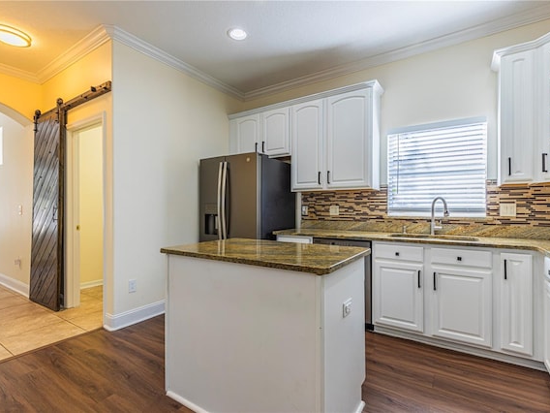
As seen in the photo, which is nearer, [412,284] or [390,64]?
[412,284]

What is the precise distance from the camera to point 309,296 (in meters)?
1.24

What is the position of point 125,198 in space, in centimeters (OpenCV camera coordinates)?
(-143, -8, 283)

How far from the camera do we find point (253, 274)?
1412 millimetres

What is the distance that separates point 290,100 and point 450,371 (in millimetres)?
3131

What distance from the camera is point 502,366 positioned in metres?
2.03

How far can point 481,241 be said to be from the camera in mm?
2191

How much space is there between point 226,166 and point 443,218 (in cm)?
231

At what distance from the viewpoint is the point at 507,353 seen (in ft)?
6.71

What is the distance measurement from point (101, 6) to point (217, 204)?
6.57 feet

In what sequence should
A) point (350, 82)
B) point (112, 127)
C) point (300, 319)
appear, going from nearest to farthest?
point (300, 319) → point (112, 127) → point (350, 82)

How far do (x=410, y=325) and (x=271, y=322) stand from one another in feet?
5.34

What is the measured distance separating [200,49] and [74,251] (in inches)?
104

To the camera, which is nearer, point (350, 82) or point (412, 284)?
point (412, 284)

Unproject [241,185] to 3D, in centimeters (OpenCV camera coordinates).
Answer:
(-36, -23, 314)

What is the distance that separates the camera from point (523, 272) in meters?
1.98

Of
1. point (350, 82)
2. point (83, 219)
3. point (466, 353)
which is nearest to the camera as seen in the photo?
point (466, 353)

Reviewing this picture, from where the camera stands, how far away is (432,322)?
2.32 metres

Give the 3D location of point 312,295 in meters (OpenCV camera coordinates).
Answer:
(0.16, 0.38, 1.23)

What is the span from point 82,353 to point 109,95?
2.24m

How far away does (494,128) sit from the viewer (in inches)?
101

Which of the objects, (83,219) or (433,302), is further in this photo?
(83,219)

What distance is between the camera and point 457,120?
108 inches
